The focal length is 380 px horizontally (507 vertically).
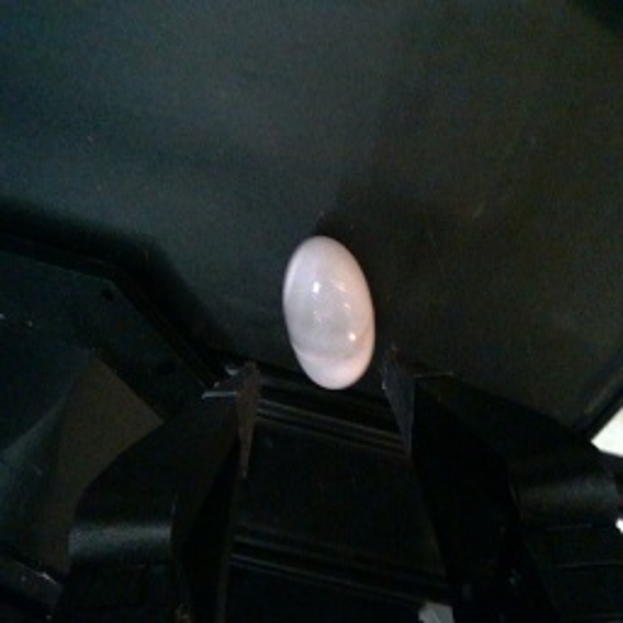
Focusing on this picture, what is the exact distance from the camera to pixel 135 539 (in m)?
0.069

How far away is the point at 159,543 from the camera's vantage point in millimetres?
69

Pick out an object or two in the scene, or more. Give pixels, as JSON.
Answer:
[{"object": "egg", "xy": [329, 310]}]

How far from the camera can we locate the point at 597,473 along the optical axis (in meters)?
0.072

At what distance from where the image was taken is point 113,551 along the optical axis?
2.70 inches

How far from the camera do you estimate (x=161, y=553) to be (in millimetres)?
69

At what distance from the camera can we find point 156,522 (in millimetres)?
69
